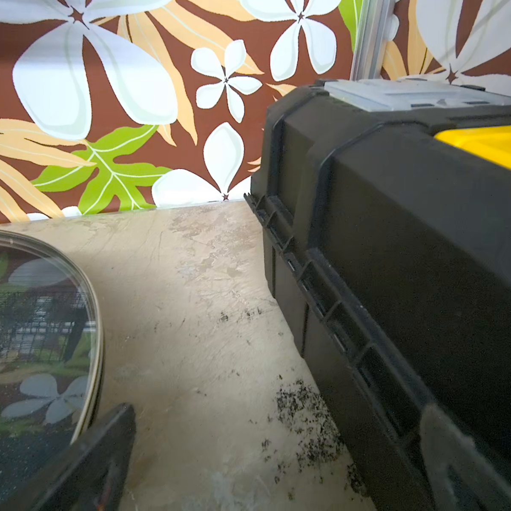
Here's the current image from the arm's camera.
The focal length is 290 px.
- For alignment with the black toolbox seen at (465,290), is a left correction of the hand required?
- no
- on the wrist cam picture how far up or down is the black toolbox from where the fingers aim
(in millimetres)
- Offset is 39 mm up.
- The black toolbox: how far in front of the fingers, along the direction the hand points? (in millimetres)
- Close to 13 mm.
